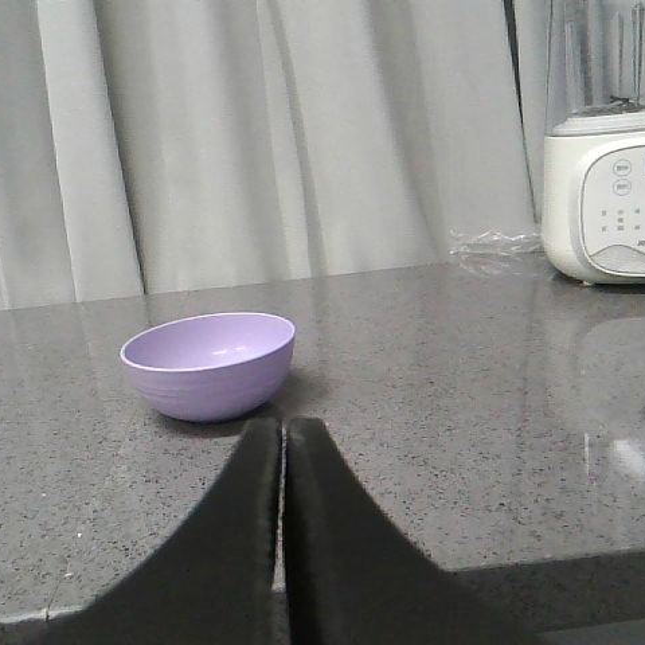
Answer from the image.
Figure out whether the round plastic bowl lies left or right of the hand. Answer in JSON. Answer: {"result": "left"}
